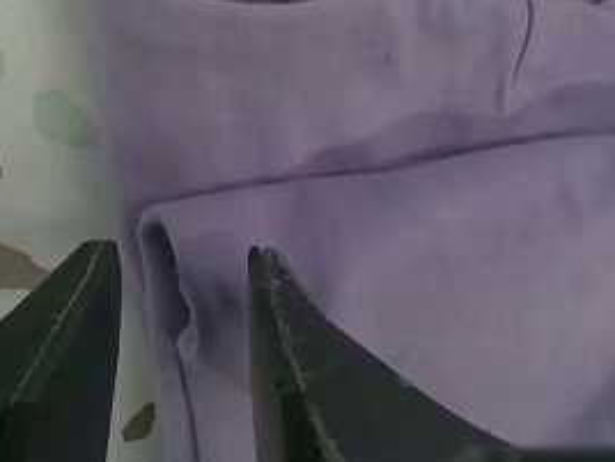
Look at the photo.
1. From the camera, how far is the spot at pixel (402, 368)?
about 17.8 cm
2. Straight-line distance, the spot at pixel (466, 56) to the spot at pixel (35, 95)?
about 9.0 cm
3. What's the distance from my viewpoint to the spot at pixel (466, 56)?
about 19.1 cm
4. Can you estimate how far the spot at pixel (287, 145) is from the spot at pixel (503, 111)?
about 5.2 cm
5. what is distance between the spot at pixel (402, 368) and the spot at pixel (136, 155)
about 6.5 cm
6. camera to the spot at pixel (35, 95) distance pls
about 17.4 cm
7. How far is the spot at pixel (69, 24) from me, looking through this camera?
about 17.2 cm
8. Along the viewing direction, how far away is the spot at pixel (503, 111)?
about 19.8 cm
